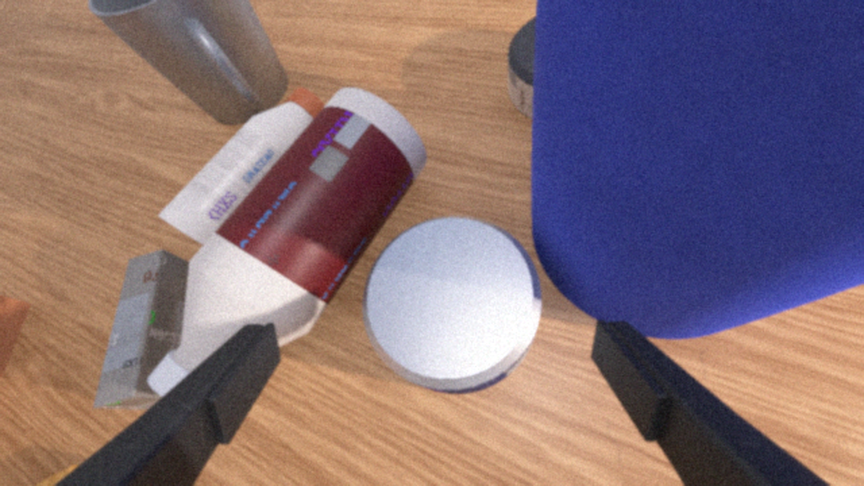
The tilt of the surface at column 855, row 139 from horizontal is 89°.
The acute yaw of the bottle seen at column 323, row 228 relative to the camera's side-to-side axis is 58°.
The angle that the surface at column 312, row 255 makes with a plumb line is 32°.
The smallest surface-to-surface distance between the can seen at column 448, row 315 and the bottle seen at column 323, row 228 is 1.2cm.
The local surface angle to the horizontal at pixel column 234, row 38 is 86°.
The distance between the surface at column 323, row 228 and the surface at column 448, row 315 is 7.2cm.
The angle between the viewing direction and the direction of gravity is 29°.
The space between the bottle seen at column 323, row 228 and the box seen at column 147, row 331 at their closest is 2.0cm.
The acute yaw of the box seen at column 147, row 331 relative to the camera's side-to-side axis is 78°.
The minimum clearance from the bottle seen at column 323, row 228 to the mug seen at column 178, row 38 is 7.2cm.
